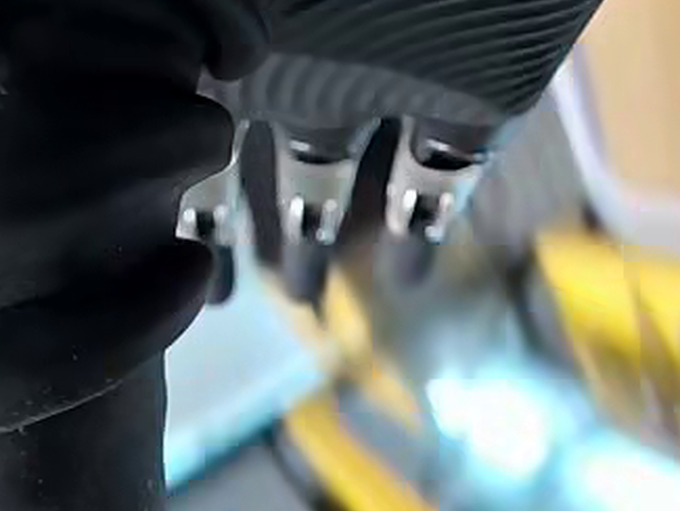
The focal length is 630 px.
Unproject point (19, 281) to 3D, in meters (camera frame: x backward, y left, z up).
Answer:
(-0.057, 0.031, -0.002)

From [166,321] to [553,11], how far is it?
0.061 meters

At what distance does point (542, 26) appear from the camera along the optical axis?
0.092 meters

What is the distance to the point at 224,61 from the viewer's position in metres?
0.073

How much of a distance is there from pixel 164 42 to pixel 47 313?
1.10 inches

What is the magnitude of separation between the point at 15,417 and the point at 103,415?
0.013 meters

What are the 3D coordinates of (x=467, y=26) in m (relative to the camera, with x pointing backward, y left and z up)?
(-0.088, -0.015, 0.027)

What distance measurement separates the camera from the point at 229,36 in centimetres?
7.0

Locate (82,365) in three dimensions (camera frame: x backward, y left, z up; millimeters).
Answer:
(-61, 26, -11)

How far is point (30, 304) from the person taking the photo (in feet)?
0.194

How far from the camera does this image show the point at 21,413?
59mm

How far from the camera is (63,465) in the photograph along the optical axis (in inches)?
2.70

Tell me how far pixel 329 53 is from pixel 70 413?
0.180 ft

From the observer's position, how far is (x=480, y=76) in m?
0.098

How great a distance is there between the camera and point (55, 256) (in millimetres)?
59

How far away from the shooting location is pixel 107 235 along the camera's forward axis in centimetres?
6.2
